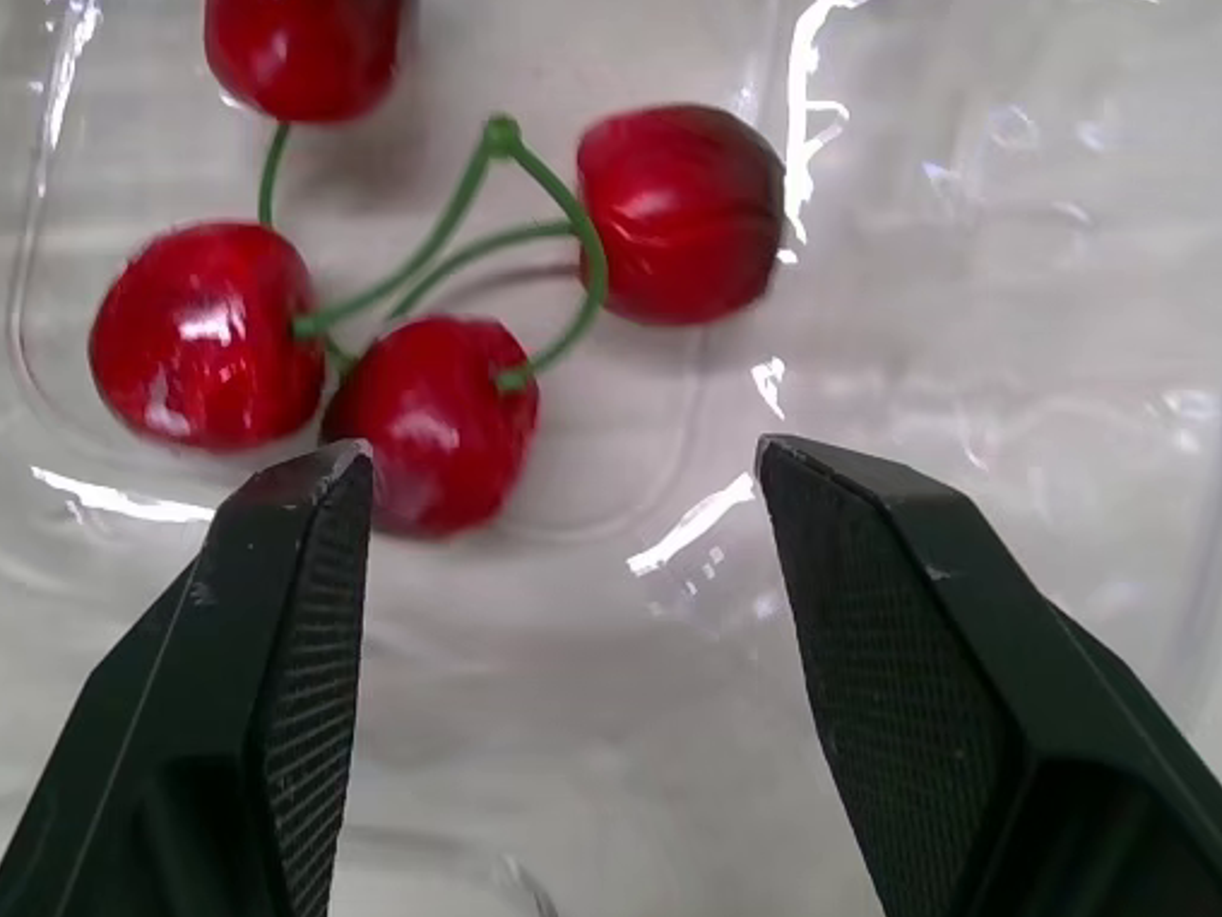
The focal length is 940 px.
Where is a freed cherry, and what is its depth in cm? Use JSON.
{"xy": [203, 367], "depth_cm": 11.6}
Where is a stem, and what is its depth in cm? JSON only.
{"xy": [532, 232], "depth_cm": 14.3}
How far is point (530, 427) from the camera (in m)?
0.128
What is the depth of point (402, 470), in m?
0.120
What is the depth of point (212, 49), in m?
0.119
